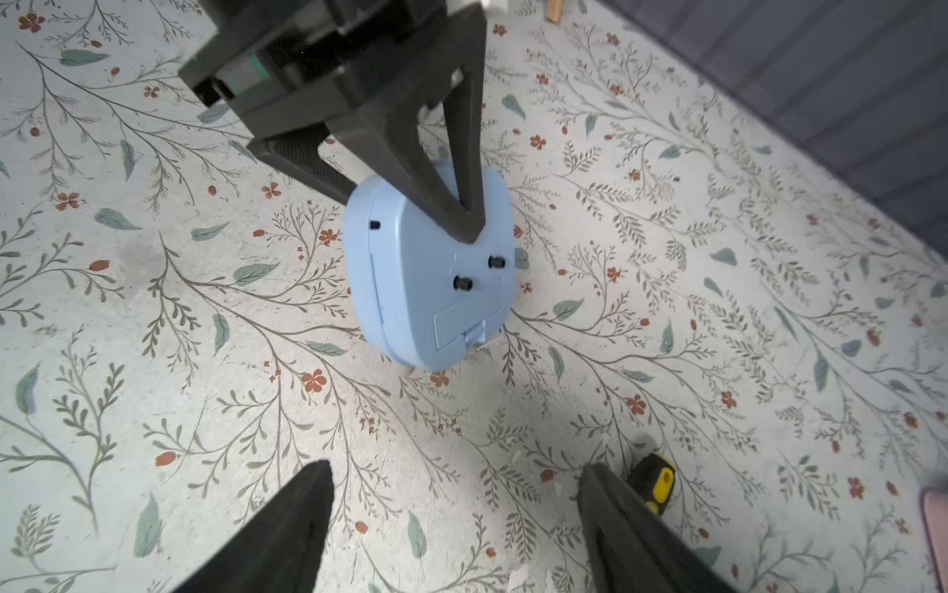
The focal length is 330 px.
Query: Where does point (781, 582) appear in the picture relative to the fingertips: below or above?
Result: below
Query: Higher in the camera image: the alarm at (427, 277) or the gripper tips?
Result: the alarm at (427, 277)
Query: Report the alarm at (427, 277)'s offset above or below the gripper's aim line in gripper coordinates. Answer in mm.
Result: up: 30 millimeters
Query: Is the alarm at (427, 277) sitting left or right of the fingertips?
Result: left
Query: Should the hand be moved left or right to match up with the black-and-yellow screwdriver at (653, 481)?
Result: right
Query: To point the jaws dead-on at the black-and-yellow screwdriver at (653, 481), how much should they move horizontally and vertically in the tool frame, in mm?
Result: right: 138 millimeters, down: 132 millimeters
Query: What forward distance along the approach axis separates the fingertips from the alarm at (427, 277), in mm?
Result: 64 millimeters
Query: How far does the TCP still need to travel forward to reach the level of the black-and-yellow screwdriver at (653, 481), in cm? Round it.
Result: 9 centimeters
